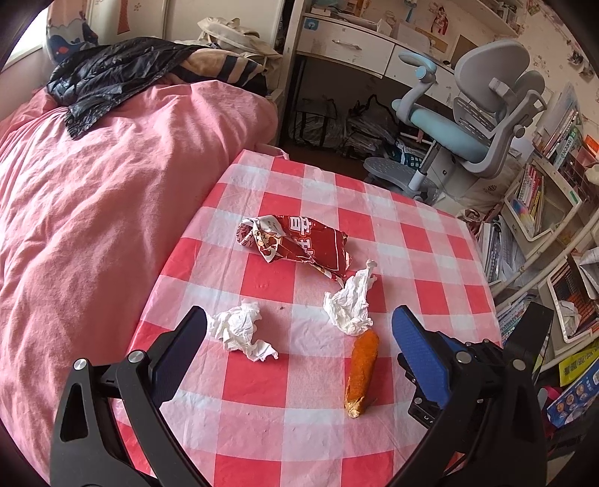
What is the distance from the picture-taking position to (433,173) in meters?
1.051

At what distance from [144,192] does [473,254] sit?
0.552 metres

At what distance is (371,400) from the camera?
182 millimetres

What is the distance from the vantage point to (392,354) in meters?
0.219

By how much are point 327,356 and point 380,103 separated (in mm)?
1613

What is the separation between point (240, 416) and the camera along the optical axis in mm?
153

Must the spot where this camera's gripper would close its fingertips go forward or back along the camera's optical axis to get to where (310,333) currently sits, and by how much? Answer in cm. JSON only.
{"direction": "forward", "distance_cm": 8.9}

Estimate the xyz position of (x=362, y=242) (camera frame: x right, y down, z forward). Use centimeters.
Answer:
(8.9, -0.1, 31.3)

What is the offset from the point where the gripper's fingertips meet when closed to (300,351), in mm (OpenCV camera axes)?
(3, 69, 75)

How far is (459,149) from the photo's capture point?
53.7cm

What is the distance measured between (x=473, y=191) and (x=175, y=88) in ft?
3.600

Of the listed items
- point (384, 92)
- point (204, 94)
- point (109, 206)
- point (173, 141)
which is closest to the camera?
point (109, 206)

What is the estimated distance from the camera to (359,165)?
1323 millimetres

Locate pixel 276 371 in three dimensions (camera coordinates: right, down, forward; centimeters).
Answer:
(-1.9, 11.7, 18.8)

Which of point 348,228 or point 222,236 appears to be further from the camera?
point 348,228

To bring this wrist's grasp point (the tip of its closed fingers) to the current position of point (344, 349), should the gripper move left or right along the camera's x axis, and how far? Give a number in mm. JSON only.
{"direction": "right", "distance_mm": 48}

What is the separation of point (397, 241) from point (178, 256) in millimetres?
302

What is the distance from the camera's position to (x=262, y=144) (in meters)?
0.483

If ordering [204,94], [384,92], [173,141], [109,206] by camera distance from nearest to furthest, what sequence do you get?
1. [109,206]
2. [173,141]
3. [204,94]
4. [384,92]

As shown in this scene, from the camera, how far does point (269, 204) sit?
0.319m

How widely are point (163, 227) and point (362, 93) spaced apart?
154.5 cm

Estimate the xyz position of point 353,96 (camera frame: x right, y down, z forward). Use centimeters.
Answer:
(37.1, -99.1, 129.1)

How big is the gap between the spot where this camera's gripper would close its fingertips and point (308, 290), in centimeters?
12.2

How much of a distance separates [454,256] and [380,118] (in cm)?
130.5

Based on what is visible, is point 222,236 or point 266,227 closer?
point 266,227

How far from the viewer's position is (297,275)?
10.23 inches

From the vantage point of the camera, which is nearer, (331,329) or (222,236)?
(331,329)
